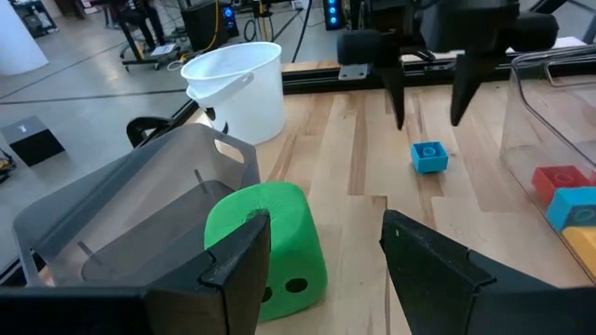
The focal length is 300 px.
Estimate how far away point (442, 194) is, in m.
0.312
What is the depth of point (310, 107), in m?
0.520
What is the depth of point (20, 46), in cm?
414.2
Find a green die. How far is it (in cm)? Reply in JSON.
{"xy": [296, 251], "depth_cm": 19.7}
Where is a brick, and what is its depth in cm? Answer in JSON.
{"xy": [428, 155], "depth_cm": 33.4}
